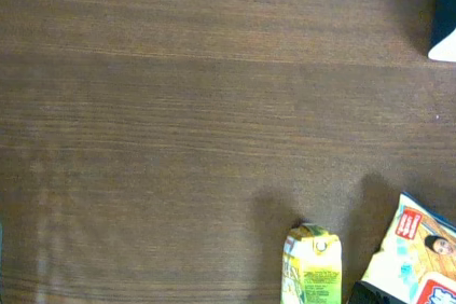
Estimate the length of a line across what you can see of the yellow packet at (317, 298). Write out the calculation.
Actual span ~ 6.0 cm
Opposite edges: (281, 298), (341, 298)
Span in the image = 341 - 281 = 60 px
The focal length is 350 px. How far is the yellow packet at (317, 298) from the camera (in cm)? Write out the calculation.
Depth = focal length * actual span / span in the image = 350 * 6.0 / 60 = 35.0 cm
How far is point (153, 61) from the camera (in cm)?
39.2
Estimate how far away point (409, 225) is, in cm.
35.2
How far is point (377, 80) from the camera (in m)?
0.392
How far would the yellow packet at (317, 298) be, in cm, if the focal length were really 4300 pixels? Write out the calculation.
Depth = focal length * actual span / span in the image = 4300 * 6.0 / 60 = 430.0 cm
